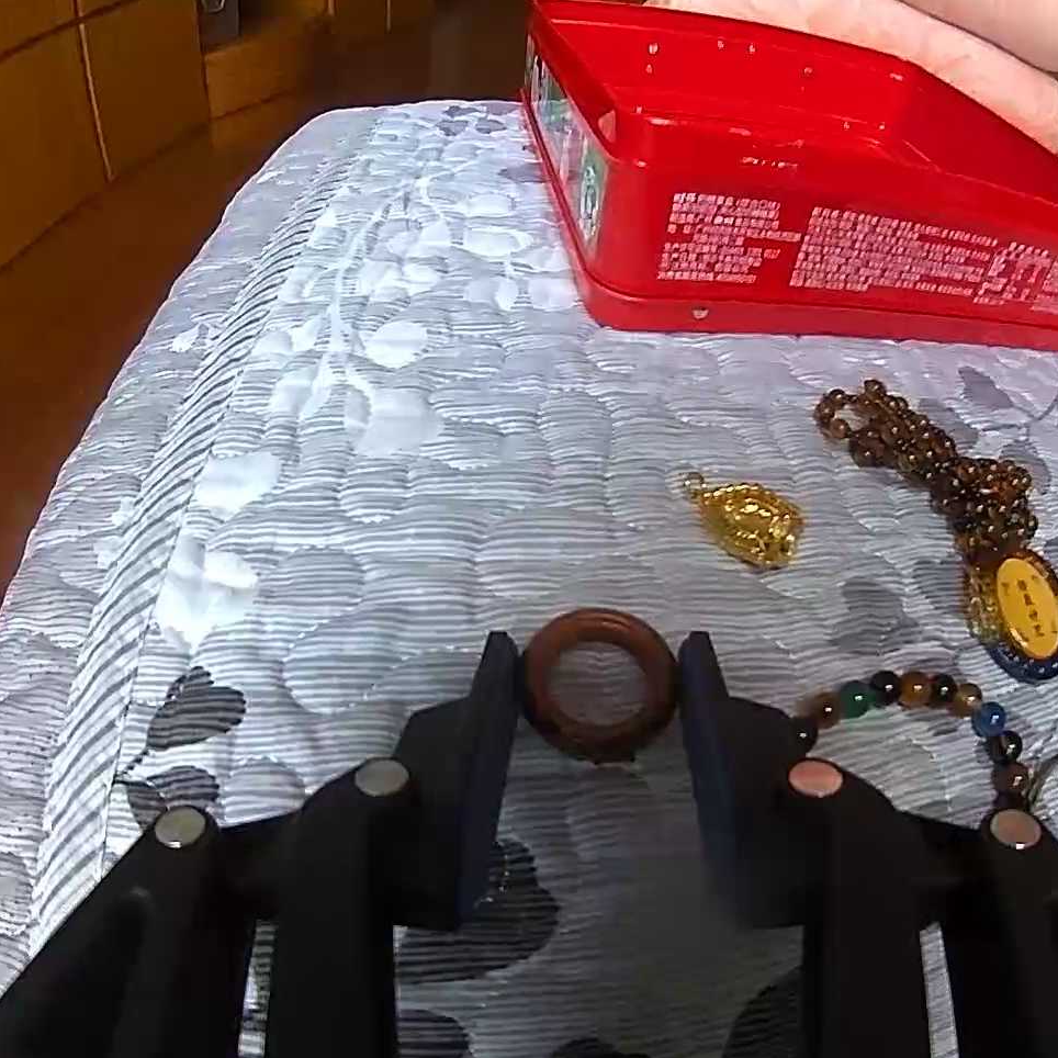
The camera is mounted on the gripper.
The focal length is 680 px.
**Question:** Going by the picture, should the yellow stone pendant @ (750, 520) be shifted right or left to make it less off-centre? Return JSON.
**Answer:** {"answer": "left"}

**Question:** Should the operator aim the camera further left or right to frame the yellow stone pendant in the middle? Return JSON.
**Answer:** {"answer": "right"}

